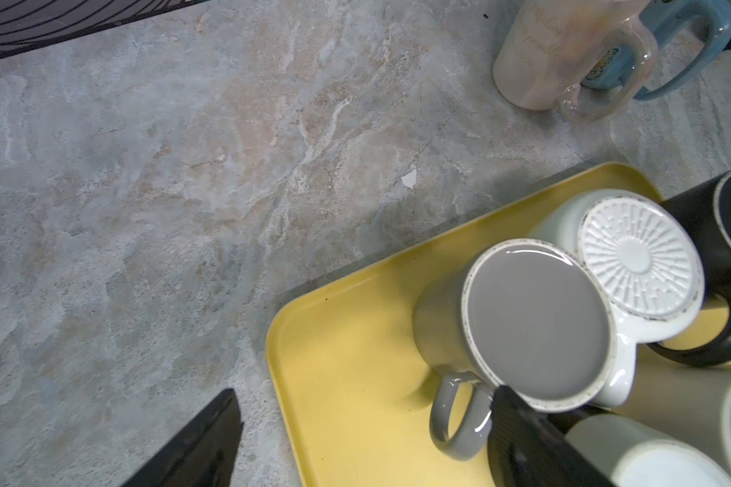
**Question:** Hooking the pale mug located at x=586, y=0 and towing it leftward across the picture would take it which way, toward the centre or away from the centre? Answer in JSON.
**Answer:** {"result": "toward the centre"}

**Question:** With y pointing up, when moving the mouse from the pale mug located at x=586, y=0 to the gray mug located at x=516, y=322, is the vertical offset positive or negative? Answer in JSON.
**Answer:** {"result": "negative"}

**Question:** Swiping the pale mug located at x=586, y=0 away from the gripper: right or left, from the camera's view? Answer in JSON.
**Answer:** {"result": "right"}

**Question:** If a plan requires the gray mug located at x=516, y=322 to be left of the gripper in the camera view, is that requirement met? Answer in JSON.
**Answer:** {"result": "no"}

